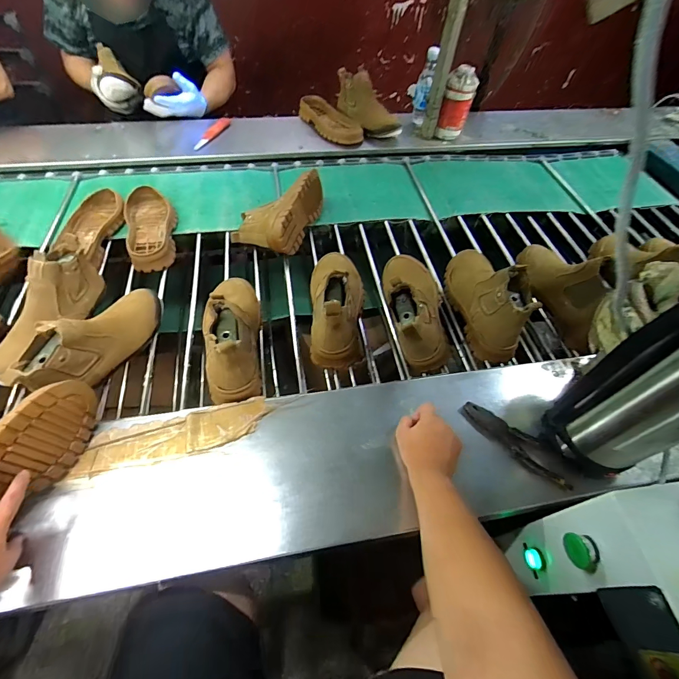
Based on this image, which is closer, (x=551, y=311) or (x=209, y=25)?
(x=551, y=311)

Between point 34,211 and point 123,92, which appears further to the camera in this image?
point 123,92

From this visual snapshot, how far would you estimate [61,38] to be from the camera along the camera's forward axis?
4.341 feet

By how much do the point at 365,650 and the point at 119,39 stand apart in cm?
209.8

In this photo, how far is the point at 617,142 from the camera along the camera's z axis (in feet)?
4.490

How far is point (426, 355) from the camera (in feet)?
2.345

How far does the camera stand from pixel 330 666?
988 mm

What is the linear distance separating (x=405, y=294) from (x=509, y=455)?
0.330 meters

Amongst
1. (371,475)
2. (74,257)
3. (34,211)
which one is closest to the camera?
(371,475)

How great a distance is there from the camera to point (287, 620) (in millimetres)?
1051

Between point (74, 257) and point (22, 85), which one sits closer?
point (74, 257)

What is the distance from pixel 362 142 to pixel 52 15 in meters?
1.179

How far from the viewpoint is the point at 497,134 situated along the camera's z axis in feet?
4.414

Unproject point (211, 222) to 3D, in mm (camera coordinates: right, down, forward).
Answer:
(-343, -315, 980)

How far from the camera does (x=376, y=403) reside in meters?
0.639

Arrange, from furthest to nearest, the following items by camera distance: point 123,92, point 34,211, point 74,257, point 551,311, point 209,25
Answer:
point 209,25
point 123,92
point 34,211
point 551,311
point 74,257

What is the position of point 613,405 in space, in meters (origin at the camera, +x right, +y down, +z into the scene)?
(0.375, 0.091, 0.499)

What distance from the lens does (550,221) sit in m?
1.123

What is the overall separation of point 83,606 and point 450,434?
121.5cm

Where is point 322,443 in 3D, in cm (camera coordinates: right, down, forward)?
(-2.8, 16.9, 59.2)

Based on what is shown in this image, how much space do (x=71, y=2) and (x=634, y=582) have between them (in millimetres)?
2077

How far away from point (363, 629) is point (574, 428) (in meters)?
0.844

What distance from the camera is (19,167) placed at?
1.109 meters
